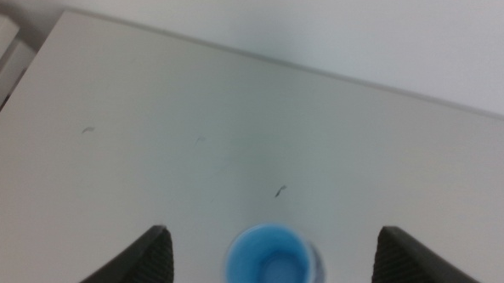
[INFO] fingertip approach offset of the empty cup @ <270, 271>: 194 mm
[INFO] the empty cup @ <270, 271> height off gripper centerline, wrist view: 157 mm down
